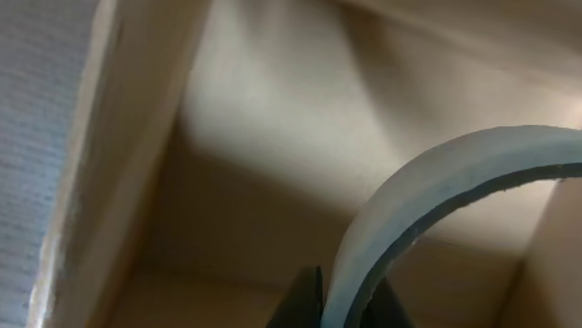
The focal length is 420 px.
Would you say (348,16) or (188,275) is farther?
(188,275)

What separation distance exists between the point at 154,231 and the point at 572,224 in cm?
18.6

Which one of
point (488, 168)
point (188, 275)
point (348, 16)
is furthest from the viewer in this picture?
point (188, 275)

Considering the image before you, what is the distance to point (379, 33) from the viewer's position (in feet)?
0.549

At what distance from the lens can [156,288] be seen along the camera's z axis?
0.175 meters

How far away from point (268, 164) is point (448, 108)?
0.082m

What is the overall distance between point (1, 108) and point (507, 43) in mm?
201

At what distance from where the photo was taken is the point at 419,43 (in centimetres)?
17.0

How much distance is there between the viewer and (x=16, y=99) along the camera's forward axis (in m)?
0.165

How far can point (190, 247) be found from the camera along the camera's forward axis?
7.42 inches

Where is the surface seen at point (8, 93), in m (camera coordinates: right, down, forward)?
(-0.103, -0.026, 0.164)

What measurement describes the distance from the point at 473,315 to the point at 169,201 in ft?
0.532

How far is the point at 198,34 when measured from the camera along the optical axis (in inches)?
6.32

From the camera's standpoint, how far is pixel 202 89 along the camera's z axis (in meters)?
0.169

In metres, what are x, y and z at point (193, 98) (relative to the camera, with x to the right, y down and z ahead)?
(-0.038, -0.026, 0.170)

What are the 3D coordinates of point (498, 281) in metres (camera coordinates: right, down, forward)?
(0.107, 0.061, 0.212)

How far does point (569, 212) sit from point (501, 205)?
0.031 m

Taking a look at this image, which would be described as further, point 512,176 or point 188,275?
point 188,275

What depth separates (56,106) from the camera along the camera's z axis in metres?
0.167

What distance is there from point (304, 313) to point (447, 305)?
0.168 m

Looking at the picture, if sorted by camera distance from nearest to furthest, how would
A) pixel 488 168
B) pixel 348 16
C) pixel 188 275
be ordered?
pixel 488 168, pixel 348 16, pixel 188 275

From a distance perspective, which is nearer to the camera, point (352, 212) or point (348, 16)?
point (348, 16)

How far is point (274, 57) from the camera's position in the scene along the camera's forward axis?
0.549 ft
